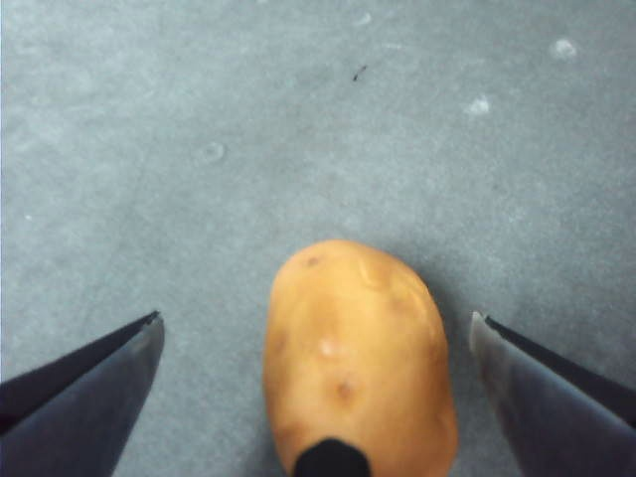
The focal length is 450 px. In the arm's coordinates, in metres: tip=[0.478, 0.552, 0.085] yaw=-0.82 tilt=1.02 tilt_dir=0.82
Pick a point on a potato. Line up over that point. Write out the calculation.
Potato: pixel (358, 362)
Where the gripper would land: (325, 323)
Offset right in the picture ~ 0.009 m
Offset up in the picture ~ -0.015 m
Picture right, in the arm's axes = (cos(yaw), sin(yaw)) = (cos(-0.82), sin(-0.82)) = (0.682, -0.731)
Picture up, in the arm's axes = (-sin(yaw), cos(yaw)) = (0.731, 0.682)
Move = offset right * picture right + offset up * picture up = 0.009 * (0.682, -0.731) + (-0.015) * (0.731, 0.682) = (-0.005, -0.017) m
Goal = tip + move = (0.478, 0.552) + (-0.005, -0.017) = (0.473, 0.535) m
Distance to move = sqrt((-0.005)**2 + (-0.017)**2) = 0.018 m
Lined up already (within 0.02 m)? 0.018 < 0.02, so yes
